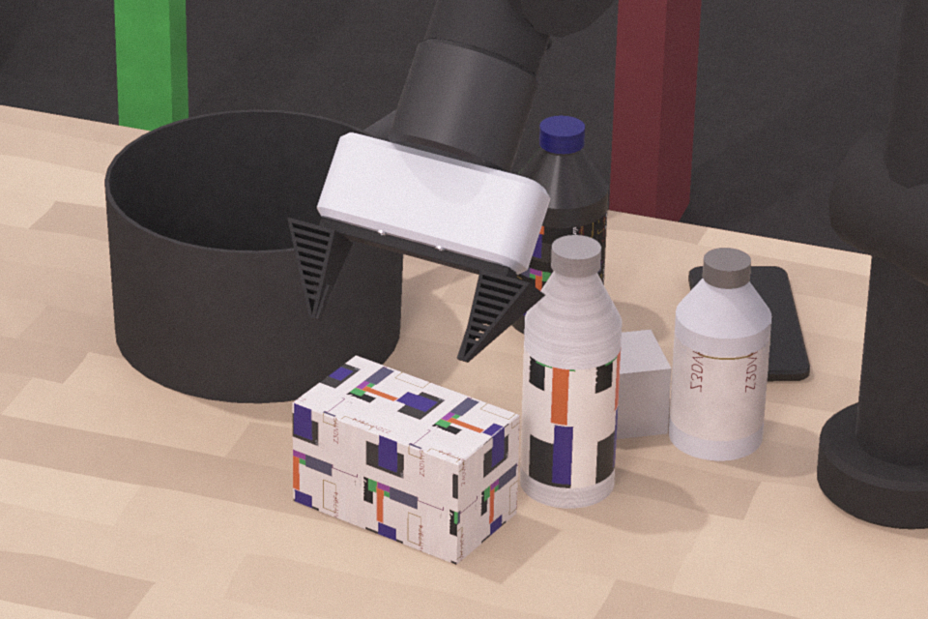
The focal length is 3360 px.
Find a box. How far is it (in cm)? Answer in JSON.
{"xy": [405, 458], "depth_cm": 203.1}
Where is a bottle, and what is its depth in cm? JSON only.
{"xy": [720, 362], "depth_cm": 211.4}
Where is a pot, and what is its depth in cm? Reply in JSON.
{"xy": [239, 297], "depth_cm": 215.7}
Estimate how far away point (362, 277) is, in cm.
218.7
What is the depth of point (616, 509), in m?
2.101
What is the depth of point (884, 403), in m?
2.072
